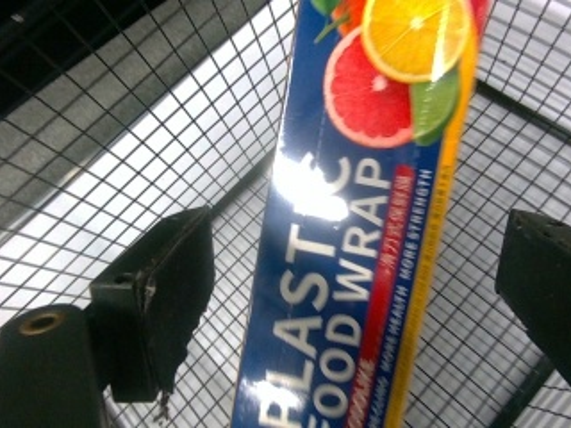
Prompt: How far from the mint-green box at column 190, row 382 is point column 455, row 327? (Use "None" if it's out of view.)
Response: None

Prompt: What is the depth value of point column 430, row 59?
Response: 10.1 cm

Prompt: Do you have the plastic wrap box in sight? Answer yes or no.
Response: yes

